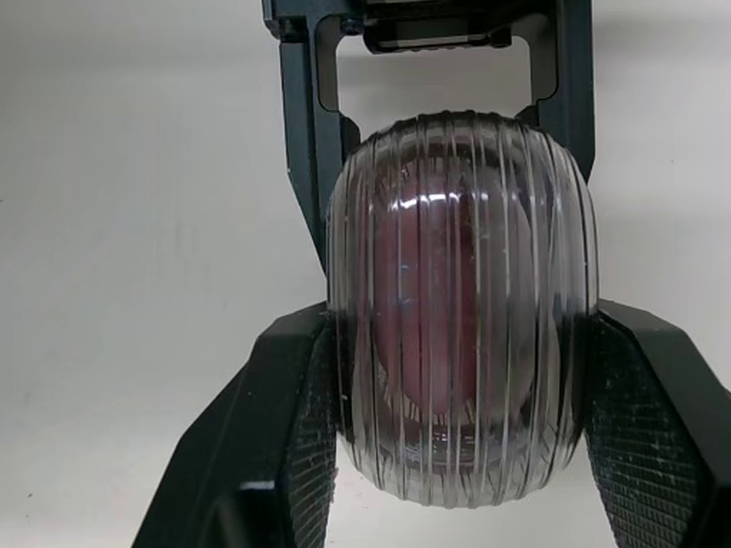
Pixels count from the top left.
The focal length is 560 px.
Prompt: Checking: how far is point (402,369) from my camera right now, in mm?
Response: 82mm.

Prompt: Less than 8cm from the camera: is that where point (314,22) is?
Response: No.

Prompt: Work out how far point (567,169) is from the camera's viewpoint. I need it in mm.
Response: 90mm.

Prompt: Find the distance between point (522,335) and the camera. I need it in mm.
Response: 79mm.

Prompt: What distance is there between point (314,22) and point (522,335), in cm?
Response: 8.1cm.

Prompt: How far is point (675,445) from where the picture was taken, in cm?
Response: 6.0cm.

